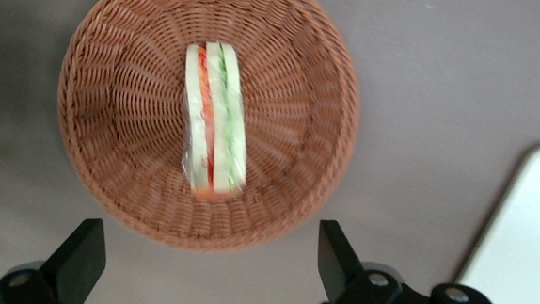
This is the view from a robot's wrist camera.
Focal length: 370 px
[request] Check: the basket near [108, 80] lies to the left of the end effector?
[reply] Yes.
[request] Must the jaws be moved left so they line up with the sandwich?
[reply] Yes.
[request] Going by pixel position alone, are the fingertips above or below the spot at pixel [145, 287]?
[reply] In the photo, the fingertips are above the spot at pixel [145, 287].
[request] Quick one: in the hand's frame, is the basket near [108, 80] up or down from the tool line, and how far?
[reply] Shift 4.4 centimeters up.
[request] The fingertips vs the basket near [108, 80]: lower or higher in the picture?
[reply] The fingertips are lower in the picture.
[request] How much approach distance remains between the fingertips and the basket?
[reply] 24.0 centimeters forward.
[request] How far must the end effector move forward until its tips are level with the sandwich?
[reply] 17.6 centimeters from the fingertips.
